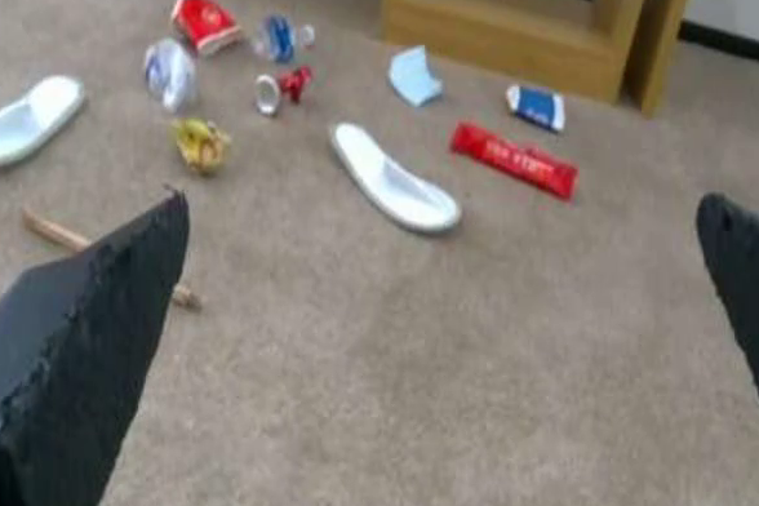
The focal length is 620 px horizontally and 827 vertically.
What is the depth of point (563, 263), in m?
0.947
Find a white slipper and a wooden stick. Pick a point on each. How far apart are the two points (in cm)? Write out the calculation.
White slipper: at (413, 203), depth ≈ 94.5 cm
Wooden stick: at (60, 235), depth ≈ 77.6 cm
Difference across the image ≈ 45.4 cm
Depth difference = 94.5 - 77.6 = 16.9 cm
Distance = sqrt(difference across the image^2 + depth difference^2) = sqrt(45.4^2 + 16.9^2) = 48.4 cm
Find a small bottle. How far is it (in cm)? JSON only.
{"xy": [275, 41], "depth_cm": 125.8}
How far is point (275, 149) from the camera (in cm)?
102.8
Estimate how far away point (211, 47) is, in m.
1.228
